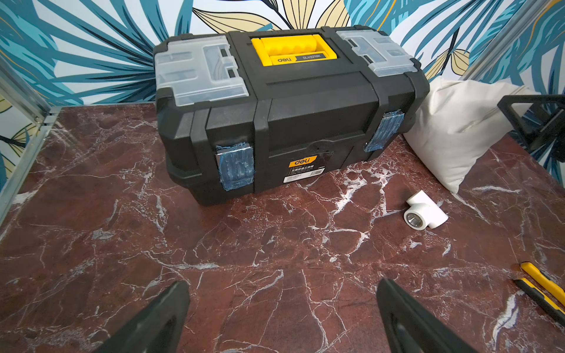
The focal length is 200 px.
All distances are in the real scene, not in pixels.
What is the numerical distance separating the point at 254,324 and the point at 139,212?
0.813 ft

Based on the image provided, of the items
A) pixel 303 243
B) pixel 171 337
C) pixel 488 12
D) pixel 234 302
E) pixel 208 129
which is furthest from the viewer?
pixel 488 12

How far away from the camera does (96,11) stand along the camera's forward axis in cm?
34.7

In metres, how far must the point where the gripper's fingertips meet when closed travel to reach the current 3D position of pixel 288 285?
0.228

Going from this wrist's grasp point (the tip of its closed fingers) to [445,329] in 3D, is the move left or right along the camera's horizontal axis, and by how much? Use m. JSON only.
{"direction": "right", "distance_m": 0.052}

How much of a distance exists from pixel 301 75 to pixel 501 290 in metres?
0.464

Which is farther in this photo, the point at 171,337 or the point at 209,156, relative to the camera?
the point at 209,156

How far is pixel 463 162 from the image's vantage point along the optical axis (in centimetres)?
38.3

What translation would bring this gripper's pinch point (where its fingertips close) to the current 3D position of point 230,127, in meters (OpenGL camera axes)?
(-0.059, 0.101, -0.130)

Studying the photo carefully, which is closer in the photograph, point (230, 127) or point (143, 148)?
point (230, 127)

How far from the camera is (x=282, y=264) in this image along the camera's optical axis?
0.312 metres

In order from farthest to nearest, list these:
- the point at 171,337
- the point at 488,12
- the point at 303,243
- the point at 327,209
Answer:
the point at 488,12
the point at 327,209
the point at 303,243
the point at 171,337

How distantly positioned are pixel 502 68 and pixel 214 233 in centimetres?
91.5

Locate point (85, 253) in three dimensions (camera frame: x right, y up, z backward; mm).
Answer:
(-288, -106, -289)

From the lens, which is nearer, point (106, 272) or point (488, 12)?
point (106, 272)

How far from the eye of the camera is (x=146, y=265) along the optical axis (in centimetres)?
29.0

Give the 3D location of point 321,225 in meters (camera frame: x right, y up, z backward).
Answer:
(0.069, -0.084, -0.353)

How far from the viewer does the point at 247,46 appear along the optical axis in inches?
11.45

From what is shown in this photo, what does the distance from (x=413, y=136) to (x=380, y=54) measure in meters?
0.213

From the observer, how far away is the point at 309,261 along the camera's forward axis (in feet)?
1.047

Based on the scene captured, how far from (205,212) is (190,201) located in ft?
0.114

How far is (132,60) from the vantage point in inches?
16.36

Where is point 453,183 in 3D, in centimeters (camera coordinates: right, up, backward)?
(35.8, -1.6, -41.2)

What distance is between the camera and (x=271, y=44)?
30.5cm

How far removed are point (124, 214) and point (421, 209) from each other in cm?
51.0

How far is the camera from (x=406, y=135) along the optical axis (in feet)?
1.566

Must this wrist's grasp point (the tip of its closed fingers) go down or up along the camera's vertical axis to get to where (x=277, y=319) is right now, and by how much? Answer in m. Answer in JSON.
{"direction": "down", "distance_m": 0.136}
